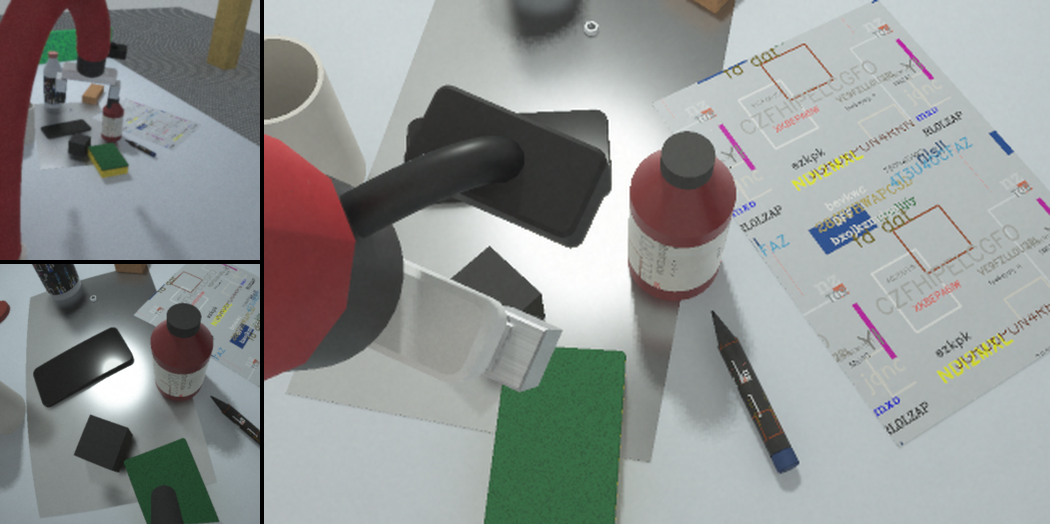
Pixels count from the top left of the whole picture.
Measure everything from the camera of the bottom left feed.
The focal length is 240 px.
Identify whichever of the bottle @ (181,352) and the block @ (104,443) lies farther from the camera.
block

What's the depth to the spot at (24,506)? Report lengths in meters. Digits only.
0.28

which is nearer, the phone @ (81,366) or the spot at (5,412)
spot at (5,412)

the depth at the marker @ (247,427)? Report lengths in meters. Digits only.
0.26

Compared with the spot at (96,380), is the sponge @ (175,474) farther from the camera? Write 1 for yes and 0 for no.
0

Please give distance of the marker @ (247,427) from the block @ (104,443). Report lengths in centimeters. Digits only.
17

